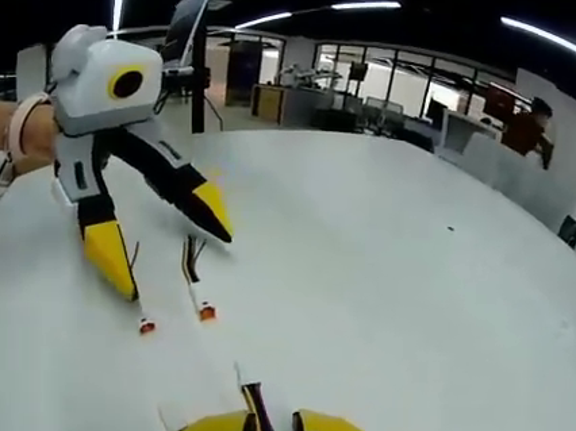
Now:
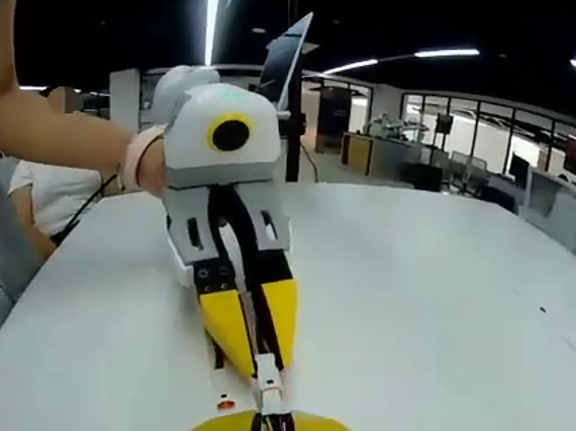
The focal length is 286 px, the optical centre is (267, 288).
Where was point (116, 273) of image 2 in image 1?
[33, 248]
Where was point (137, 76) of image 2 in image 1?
[43, 52]
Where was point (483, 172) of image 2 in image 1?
[399, 115]
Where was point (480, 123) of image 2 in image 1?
[397, 70]
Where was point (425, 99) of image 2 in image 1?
[339, 48]
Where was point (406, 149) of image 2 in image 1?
[318, 96]
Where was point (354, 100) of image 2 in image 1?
[266, 53]
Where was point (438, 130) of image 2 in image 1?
[352, 77]
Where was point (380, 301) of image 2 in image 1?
[285, 234]
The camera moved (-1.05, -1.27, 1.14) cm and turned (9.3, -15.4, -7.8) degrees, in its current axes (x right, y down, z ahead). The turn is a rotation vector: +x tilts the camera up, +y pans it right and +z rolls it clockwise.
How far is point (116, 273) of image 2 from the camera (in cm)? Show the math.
In image 1: (33, 248)
Lens distortion: too large to triangulate
Estimated depth ≈ 26.3 cm
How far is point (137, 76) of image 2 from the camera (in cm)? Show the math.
In image 1: (43, 52)
Lens distortion: too large to triangulate
Estimated depth ≈ 404.9 cm
